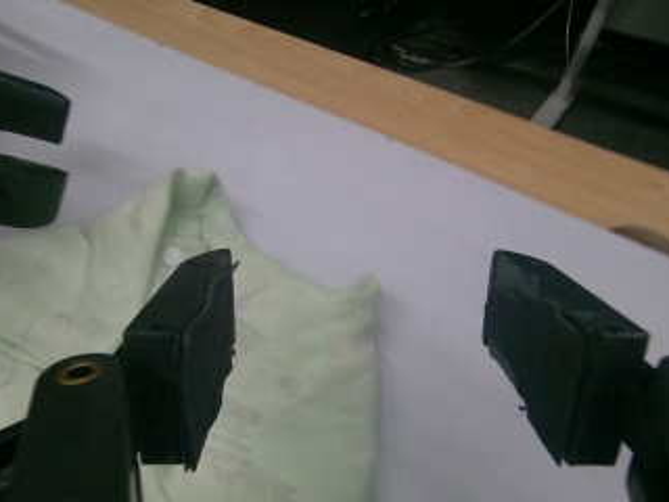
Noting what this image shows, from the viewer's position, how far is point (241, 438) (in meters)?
0.164

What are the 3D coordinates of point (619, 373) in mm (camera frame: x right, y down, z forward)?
(42, 18, 68)

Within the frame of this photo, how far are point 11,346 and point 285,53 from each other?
297 millimetres

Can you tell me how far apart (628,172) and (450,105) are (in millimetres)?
125

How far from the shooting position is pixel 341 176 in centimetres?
25.4

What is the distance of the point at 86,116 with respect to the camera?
0.283 metres

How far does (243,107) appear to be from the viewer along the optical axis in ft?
0.958

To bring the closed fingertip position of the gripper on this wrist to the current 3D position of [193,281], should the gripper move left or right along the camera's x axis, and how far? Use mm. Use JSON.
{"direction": "left", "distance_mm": 32}

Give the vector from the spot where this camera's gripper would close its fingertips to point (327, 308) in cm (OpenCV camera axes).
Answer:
(-0.9, 1.8, 7.9)

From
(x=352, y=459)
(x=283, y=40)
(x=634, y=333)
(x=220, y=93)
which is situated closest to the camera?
(x=634, y=333)

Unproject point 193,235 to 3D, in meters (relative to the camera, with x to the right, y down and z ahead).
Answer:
(-0.067, -0.007, 0.214)

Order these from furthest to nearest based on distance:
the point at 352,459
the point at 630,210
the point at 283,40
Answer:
the point at 283,40 → the point at 630,210 → the point at 352,459

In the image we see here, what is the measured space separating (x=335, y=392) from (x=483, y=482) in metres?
0.060

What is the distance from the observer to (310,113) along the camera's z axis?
0.947 feet

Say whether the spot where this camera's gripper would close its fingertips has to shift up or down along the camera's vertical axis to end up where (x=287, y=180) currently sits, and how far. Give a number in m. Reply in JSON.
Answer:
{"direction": "up", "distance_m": 0.045}

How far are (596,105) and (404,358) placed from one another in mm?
1613

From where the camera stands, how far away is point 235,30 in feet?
1.305

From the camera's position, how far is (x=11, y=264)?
0.622 ft

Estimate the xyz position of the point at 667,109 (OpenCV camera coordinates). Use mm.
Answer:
(1071, -454, 1483)

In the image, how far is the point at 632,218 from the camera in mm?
268

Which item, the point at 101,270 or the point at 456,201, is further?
the point at 456,201

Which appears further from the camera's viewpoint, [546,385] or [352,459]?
[352,459]

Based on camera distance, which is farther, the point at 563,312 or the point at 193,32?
the point at 193,32

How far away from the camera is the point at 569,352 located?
0.073 metres

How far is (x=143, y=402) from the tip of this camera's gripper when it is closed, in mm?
59

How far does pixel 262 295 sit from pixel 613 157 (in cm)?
25.3

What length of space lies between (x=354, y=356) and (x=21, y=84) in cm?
17.8
